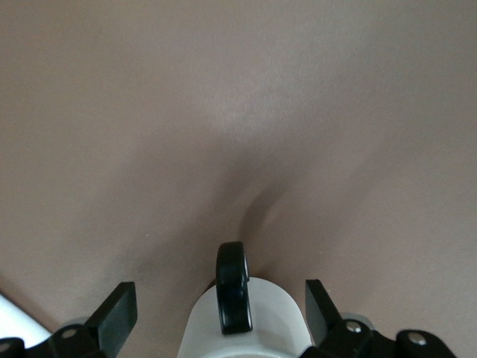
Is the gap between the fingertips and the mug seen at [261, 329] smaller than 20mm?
no
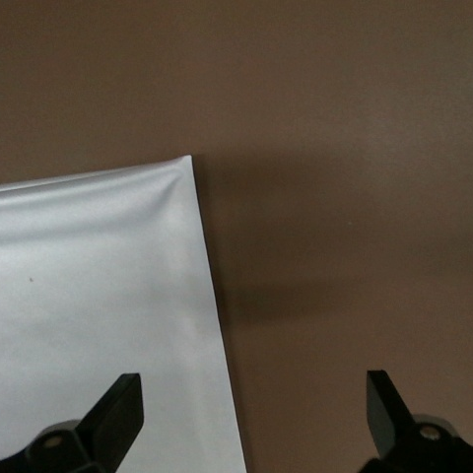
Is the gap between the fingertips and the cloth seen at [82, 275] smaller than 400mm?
yes
